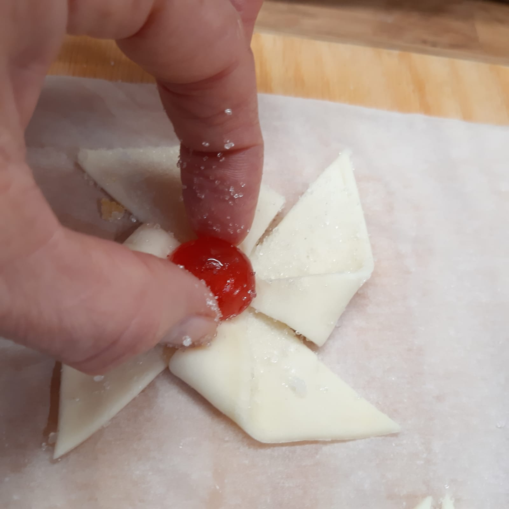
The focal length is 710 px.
Operator: Please compute the straight-line distance between the glossy red cherry seen at [220, 272] and the point at [495, 87].
Robot: 121mm
Operator: If you stretched a string from the point at [24, 318] straight to the point at [68, 172], how long would it be?
Robot: 81mm
Operator: Please tell me the depth of the glossy red cherry seen at [220, 272] as seen from the camera.
Robot: 168mm
